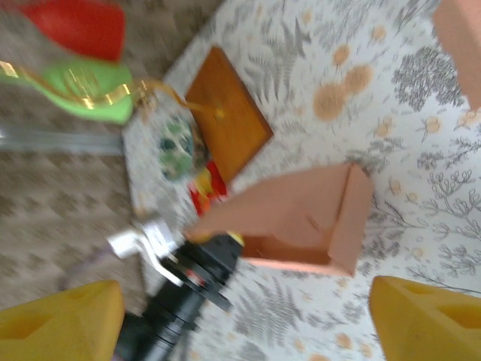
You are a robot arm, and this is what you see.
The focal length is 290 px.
(1) I need the distance from the fingertips to the wooden board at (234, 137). I need it in cm.
Solution: Around 38.5 cm
(2) The gripper tips — how far from the salmon-pink corrugated cardboard box at (301, 221)? I need it in cm.
Solution: Around 15.0 cm
(3) Quick sanity check: is the red packet at (207, 189) closer than 90 cm to the end effector tips? Return a boolean.
Solution: True
